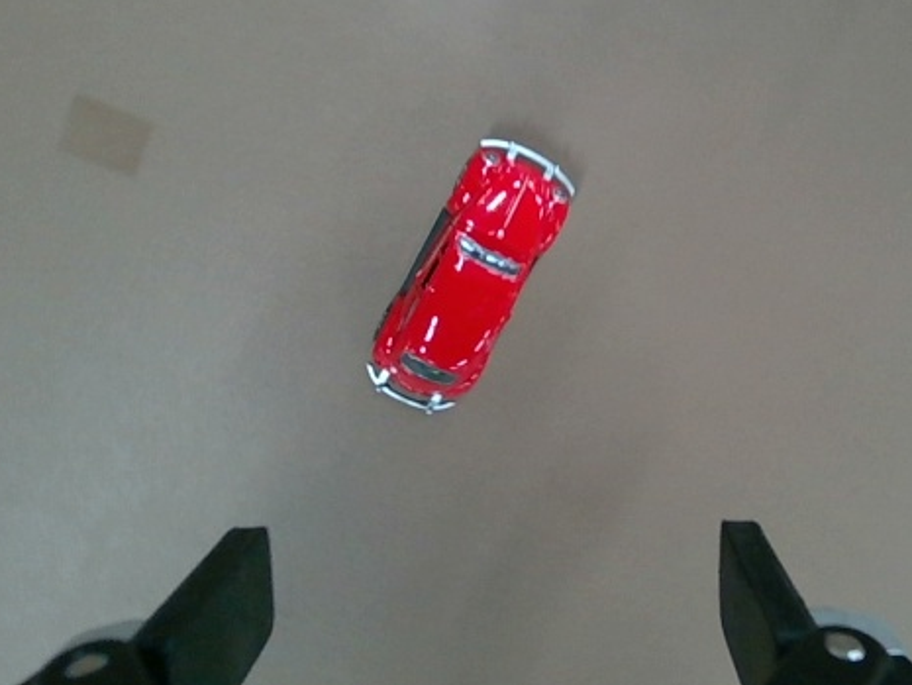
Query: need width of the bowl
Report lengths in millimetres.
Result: I can't find the bowl in this picture.
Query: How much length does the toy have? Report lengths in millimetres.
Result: Approx. 119mm
